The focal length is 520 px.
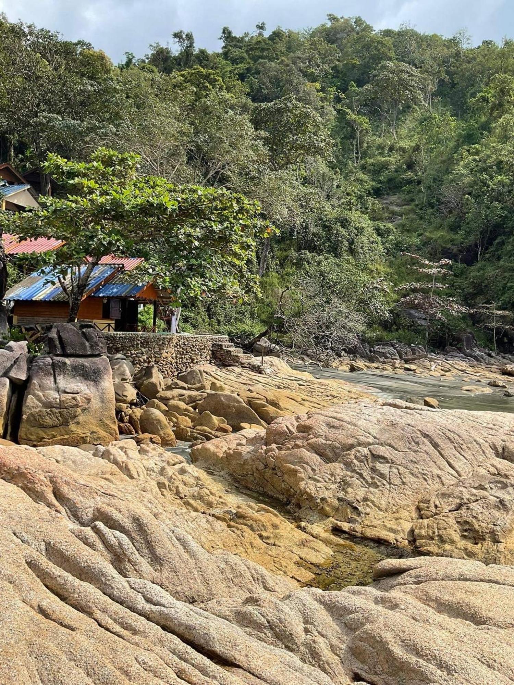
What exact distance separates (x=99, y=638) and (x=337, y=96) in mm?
65454

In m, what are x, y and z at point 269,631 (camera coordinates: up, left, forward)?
(-2.18, -0.09, 3.92)

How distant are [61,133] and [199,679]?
30.8 metres

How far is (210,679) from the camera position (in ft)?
10.5

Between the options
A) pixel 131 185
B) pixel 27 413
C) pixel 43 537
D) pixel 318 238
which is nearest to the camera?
pixel 43 537

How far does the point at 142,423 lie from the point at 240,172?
2223 centimetres

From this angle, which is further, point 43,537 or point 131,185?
point 131,185

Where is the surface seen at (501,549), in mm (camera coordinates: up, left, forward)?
(-2581, -3051, 6469)

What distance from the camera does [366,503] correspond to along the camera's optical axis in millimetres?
7797

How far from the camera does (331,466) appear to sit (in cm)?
841

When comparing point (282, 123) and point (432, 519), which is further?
point (282, 123)

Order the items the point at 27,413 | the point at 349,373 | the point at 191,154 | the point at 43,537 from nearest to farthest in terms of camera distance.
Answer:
1. the point at 43,537
2. the point at 27,413
3. the point at 349,373
4. the point at 191,154

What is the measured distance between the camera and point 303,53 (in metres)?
58.1

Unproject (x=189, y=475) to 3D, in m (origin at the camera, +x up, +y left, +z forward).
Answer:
(-2.18, 1.11, 8.48)

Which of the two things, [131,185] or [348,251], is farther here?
[348,251]

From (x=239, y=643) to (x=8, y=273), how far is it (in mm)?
20790

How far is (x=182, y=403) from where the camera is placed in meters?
12.9

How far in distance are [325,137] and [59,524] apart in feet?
119

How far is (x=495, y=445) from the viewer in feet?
30.6

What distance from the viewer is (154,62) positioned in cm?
5422

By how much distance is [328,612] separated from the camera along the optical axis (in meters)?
4.37

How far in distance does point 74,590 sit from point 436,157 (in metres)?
51.3

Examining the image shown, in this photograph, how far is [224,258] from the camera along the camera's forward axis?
1535cm
